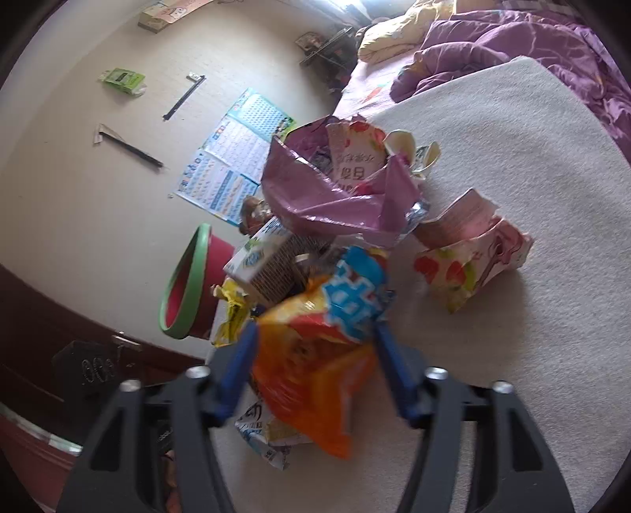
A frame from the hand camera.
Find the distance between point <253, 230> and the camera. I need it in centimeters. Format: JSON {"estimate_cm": 29}
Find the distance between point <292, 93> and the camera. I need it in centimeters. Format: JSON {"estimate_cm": 197}
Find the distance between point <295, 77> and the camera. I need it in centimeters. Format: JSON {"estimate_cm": 197}
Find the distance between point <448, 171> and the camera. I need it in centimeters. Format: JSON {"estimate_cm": 17}
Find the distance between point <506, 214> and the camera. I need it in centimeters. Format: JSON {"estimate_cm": 12}
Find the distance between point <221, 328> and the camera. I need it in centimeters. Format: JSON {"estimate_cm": 27}
